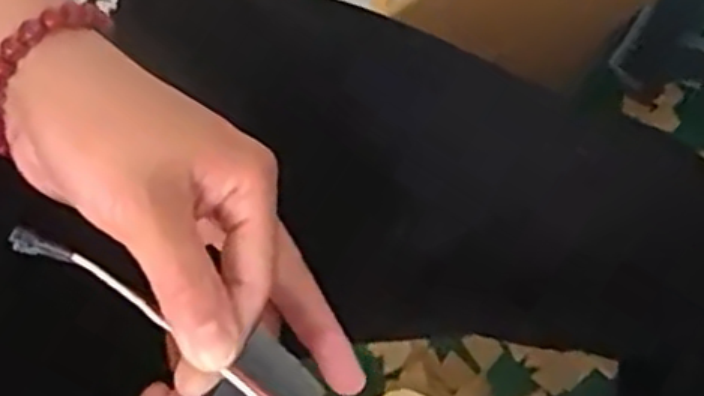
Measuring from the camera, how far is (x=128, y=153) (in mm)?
288

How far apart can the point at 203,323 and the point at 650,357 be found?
1.811 ft

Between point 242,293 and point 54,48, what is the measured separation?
101 mm

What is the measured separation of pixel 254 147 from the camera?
1.040ft

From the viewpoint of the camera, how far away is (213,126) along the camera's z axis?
31.2cm

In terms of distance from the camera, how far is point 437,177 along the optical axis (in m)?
0.446

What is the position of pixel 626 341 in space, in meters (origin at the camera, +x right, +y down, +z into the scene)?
(0.234, 0.122, 0.749)

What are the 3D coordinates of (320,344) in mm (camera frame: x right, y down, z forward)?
(-11, 56, 345)

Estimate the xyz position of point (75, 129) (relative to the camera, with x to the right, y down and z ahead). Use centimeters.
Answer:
(-8.6, -2.2, 28.7)

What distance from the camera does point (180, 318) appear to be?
0.289m

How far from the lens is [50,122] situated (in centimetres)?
29.0

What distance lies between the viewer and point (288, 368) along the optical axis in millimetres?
304

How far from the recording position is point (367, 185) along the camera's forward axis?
452 mm

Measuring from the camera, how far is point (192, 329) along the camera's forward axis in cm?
28.9
